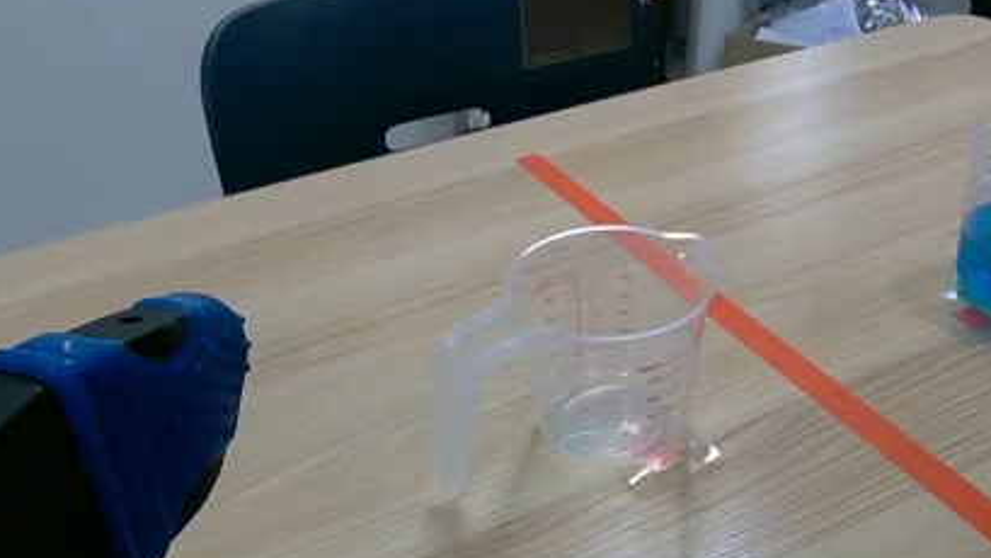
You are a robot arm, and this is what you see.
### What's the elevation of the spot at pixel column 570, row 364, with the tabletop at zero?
Its height is 0.067 meters.

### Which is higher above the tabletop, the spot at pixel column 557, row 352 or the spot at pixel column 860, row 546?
The spot at pixel column 557, row 352 is higher.

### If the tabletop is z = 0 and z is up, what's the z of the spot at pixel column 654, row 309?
It's 0.046 meters up.

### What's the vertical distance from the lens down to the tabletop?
The camera is at 0.309 meters.

